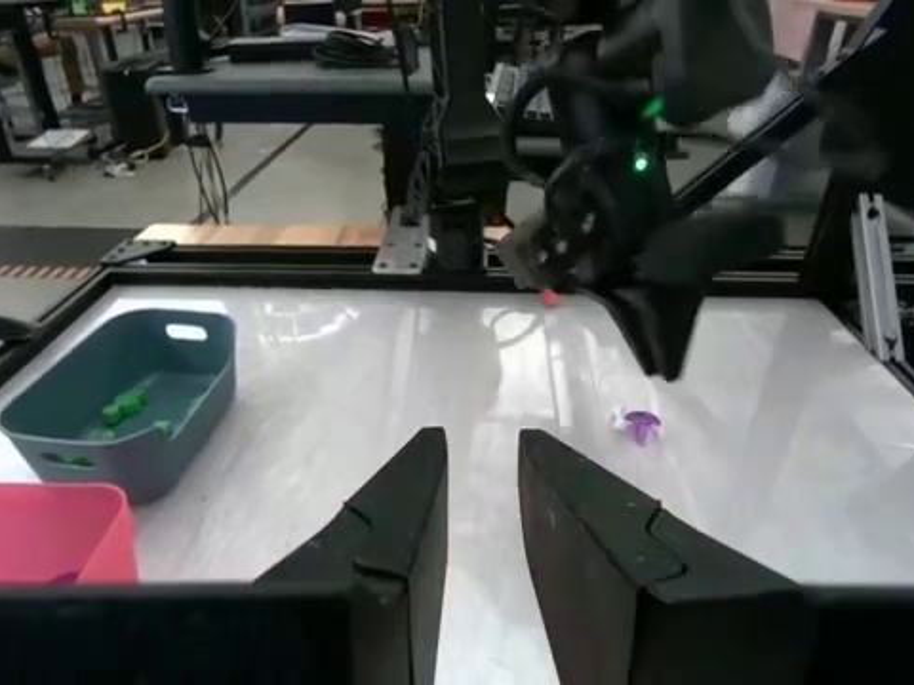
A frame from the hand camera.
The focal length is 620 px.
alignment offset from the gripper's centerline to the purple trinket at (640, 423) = 140 mm to the right and 144 mm down
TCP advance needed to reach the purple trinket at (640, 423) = 298 mm
